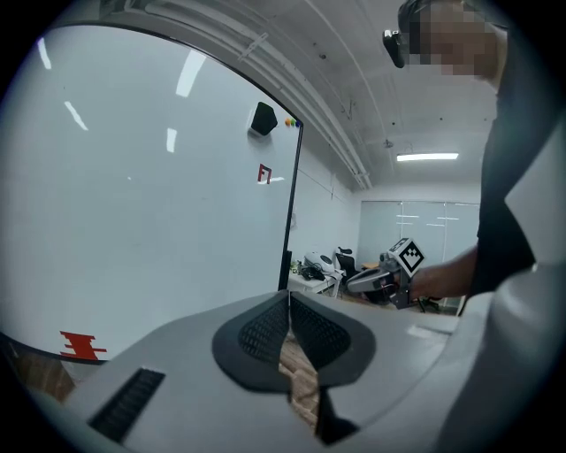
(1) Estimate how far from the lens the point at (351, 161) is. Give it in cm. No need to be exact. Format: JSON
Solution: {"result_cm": 227}
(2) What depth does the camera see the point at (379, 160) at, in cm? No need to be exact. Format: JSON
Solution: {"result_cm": 287}
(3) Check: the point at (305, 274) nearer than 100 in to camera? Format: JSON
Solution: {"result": true}
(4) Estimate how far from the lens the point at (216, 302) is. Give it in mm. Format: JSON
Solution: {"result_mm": 316}
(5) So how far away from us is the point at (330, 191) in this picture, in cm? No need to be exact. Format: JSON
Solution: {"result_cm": 256}
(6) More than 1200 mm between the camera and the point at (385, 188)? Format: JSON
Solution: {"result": true}
